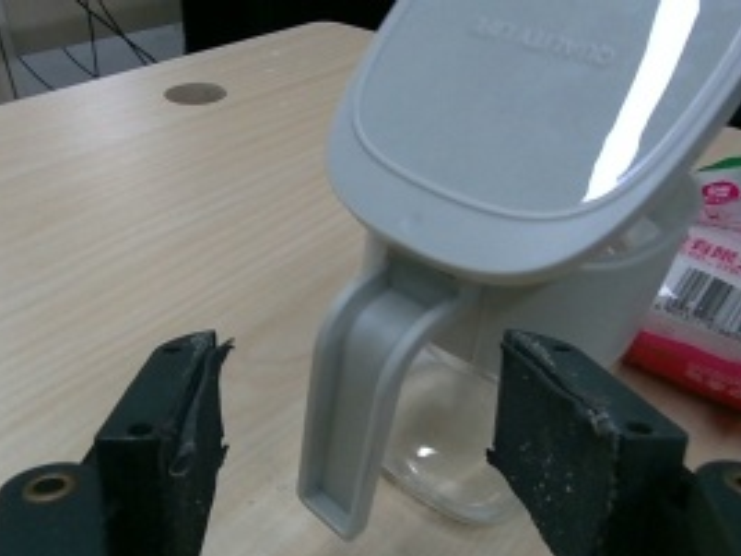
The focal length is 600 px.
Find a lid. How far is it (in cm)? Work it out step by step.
Location: (529, 114)
Endpoints: (330, 141), (709, 141)
Size in the image = 709 - 330 = 379 px
Real size: about 7.7 cm
Distance = focal length * real size / size in the image = 600 * 7.7 / 379 = 12.2 cm
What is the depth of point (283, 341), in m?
0.257
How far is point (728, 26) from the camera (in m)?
0.116
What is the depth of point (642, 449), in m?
0.072
